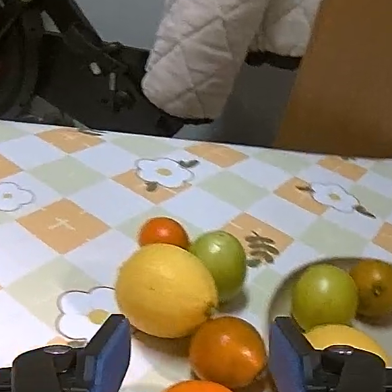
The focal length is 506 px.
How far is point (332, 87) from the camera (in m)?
0.708
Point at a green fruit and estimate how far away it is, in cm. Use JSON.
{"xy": [221, 263], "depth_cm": 32.9}
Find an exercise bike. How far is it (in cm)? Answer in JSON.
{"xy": [7, 23], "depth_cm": 110.7}
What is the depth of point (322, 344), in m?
0.266
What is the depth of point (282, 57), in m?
0.886
